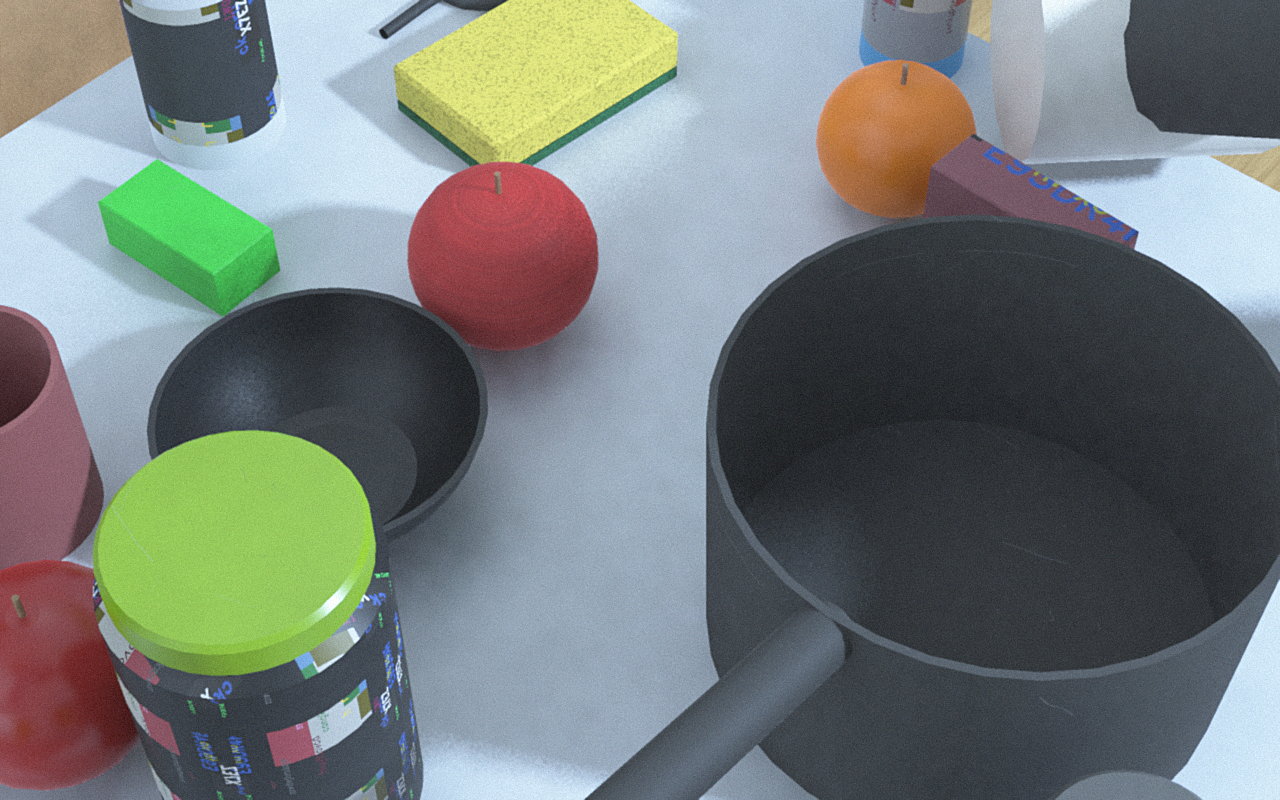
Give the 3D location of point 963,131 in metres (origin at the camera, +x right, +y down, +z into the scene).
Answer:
(0.139, -0.115, 0.858)

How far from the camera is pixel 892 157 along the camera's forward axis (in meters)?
0.849

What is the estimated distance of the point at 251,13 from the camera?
86.7 centimetres

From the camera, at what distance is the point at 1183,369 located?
2.405ft

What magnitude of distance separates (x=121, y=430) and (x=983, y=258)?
35.3 centimetres

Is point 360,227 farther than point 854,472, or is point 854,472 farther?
point 360,227

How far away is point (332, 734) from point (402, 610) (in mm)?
149

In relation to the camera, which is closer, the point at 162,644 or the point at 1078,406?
the point at 162,644

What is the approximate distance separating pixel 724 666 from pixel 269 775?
0.593 ft

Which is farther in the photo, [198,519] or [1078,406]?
[1078,406]

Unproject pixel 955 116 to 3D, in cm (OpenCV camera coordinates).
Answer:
(13.5, -12.1, 85.5)

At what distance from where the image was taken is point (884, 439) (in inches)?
31.79

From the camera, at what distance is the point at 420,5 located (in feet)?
3.221

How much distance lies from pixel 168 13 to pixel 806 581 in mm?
360

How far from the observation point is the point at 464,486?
0.797 m

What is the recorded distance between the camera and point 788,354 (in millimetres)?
745

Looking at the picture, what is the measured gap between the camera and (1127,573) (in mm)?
765
